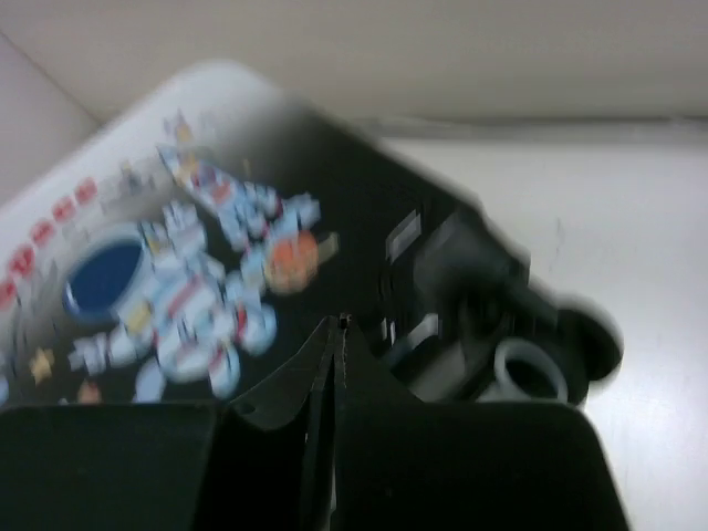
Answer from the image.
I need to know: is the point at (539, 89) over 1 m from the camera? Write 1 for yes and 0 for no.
0
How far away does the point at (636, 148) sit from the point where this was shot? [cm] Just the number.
49.6
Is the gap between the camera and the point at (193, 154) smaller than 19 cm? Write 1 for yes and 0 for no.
0
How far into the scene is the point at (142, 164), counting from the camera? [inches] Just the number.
14.1
